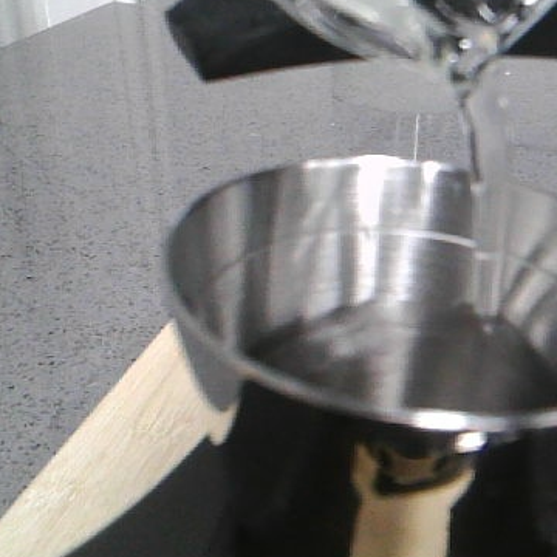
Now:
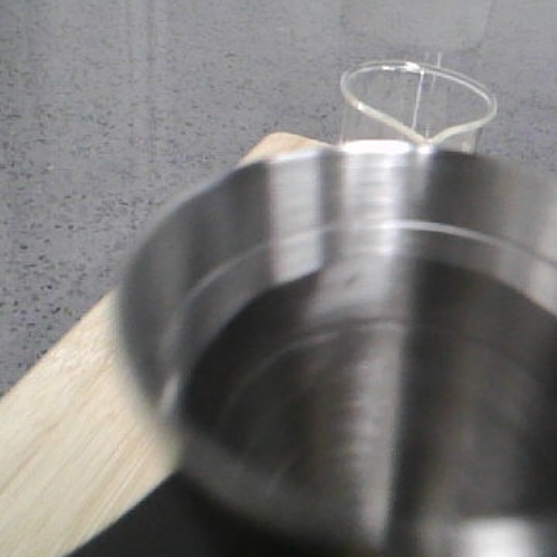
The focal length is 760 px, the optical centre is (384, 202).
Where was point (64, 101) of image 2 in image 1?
[51, 235]
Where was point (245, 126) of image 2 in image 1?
hidden
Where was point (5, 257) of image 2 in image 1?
out of view
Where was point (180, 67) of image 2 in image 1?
[157, 186]
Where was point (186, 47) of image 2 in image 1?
[164, 164]
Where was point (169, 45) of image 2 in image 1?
[149, 164]
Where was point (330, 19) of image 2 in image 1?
[299, 117]
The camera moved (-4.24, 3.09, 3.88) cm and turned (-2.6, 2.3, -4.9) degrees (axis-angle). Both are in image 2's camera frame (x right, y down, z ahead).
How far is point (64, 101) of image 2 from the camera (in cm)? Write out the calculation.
Match in image 1: (51, 235)
Lens distortion: small
With the camera's turn undone = (51, 235) rotated by (2.6, -2.3, 4.9) degrees = (14, 170)
Disparity in y = 170 - 101 = 69 px
Pixels from centre = 170 - 202 = -32 px
Depth = (focal length · move down - pixels from centre · move ahead) / disparity = (760 · 3.09 - (-32) · 3.88) / 69 = (2348.4 - (-124.16)) / 69 = 2472.56 / 69 = 35.8 cm
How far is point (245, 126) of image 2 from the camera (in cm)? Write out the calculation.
Match in image 1: hidden, so can't triangulate
Depth by eye ≈ 37.0 cm
